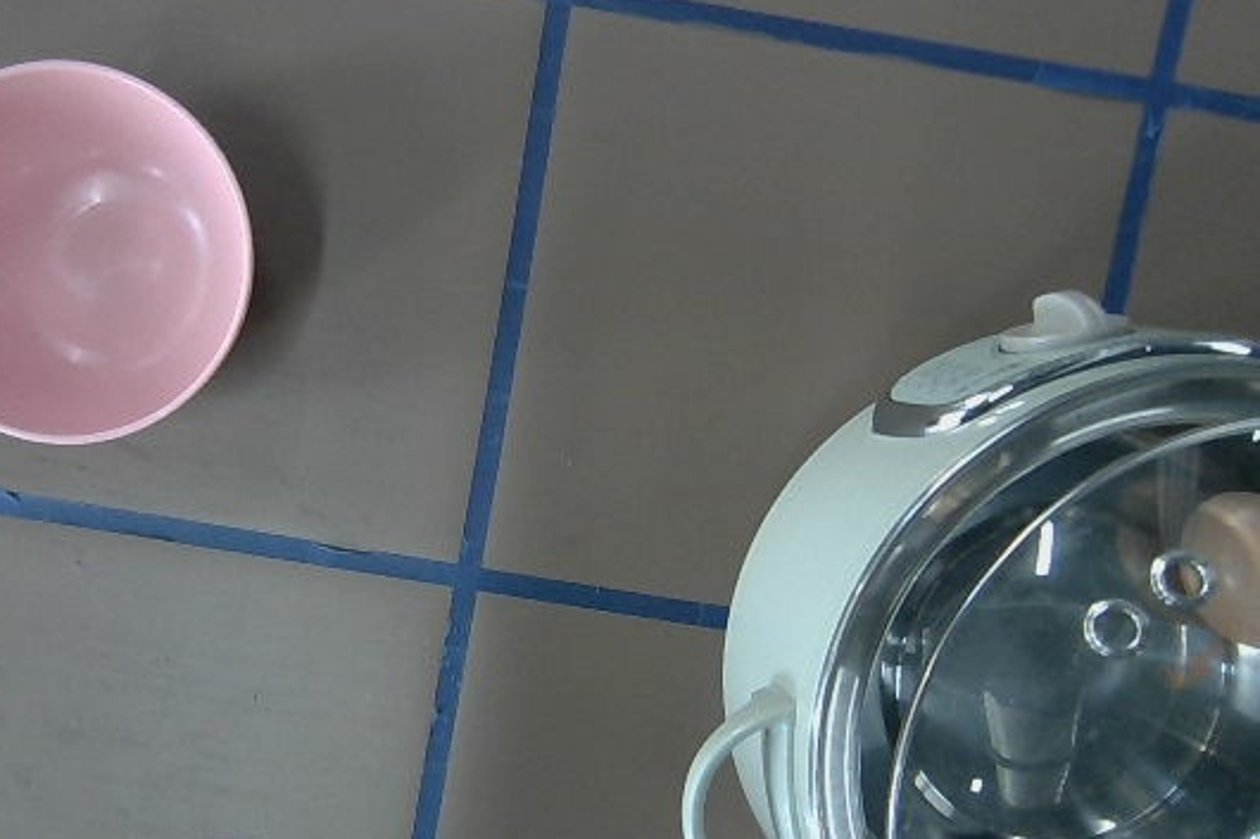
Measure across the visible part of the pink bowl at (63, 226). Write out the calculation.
Physical size ≈ 13.4 cm
Edge pixels: (63, 62), (63, 443)
Size in pixels = 443 − 62 = 381 px
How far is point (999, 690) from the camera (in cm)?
41.0
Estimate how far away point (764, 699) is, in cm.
34.5
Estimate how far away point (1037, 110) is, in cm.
44.1
